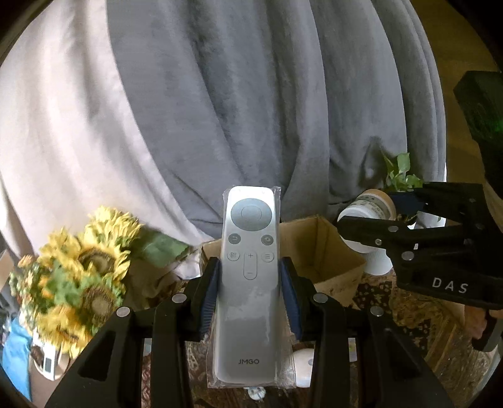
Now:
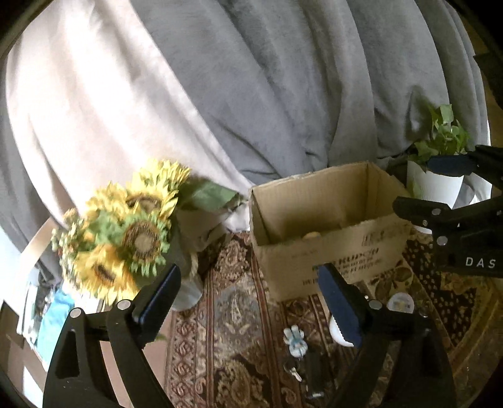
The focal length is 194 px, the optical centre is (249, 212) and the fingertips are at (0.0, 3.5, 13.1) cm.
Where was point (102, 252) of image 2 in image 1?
[62, 316]
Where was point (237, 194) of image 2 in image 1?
[188, 247]
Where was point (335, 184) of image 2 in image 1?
[285, 238]
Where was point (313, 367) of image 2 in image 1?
[272, 406]
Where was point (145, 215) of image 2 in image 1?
[100, 278]
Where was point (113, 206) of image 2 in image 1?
[67, 263]
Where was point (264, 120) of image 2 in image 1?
[217, 173]
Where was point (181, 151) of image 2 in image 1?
[132, 201]
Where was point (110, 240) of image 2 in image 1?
[68, 301]
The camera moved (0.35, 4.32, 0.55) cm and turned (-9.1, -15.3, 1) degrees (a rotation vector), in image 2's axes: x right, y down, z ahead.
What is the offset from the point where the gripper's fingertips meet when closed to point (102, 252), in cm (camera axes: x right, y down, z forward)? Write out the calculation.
Same point in image 1: (62, 316)
Lens distortion: too large to triangulate
Estimated depth ≈ 15.6 cm
Right of the camera ≈ -15.5 cm
Down from the camera ≈ 4.2 cm
Offset = (right, down, depth) − fingertips = (-15.5, 4.2, 15.6) − (0.0, 3.5, 13.1) = (-15.5, 0.7, 2.5) cm
Between the fingers? no
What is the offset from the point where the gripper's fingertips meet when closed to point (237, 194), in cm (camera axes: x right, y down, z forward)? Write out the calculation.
Same point in image 1: (188, 247)
Lens distortion: too large to triangulate
Estimated depth ≈ 36.4 cm
Right of the camera = (x − centre x) × depth / focal length = (237 − 249) × 36.4 / 194 = -2.3 cm
Down from the camera = (y − centre y) × depth / focal length = (194 − 212) × 36.4 / 194 = -3.4 cm
Offset = (right, down, depth) − fingertips = (-2.3, -3.4, 36.4) − (0.0, 3.5, 13.1) = (-2.3, -6.9, 23.3) cm
Between the fingers? no
